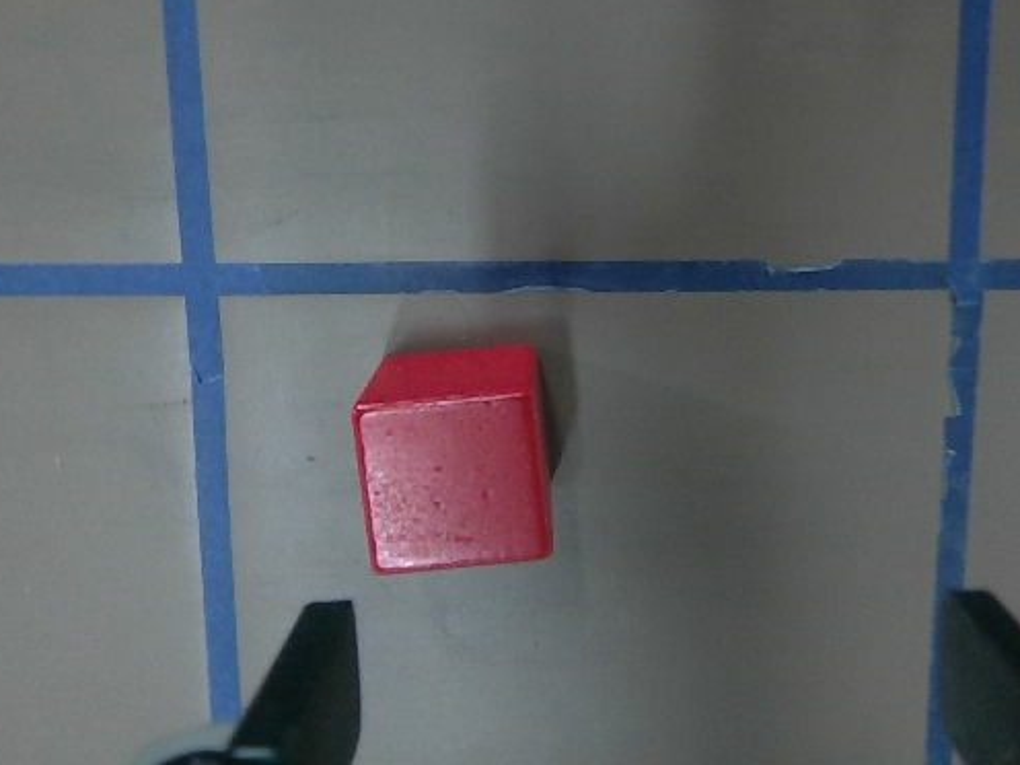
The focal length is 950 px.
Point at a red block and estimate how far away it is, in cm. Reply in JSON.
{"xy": [449, 424], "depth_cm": 24.9}
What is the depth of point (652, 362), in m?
0.299
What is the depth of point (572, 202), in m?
0.290
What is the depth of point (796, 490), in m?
0.307
